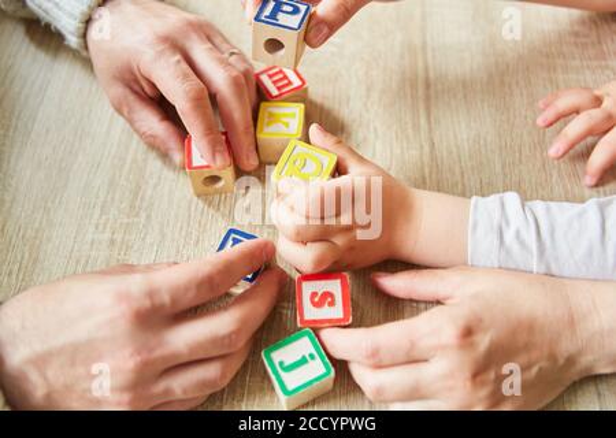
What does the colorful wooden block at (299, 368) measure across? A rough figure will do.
About 3 cm.
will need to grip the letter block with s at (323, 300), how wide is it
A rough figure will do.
I'd say 3 cm.
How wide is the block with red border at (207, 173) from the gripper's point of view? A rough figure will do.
My estimate is 3 cm.
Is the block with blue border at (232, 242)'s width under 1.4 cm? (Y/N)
N.
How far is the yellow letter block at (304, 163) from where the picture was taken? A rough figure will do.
Roughly 53 cm.
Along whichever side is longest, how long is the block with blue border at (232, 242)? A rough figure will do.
4 cm.
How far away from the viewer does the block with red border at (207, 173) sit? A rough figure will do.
Depth: 55 cm.
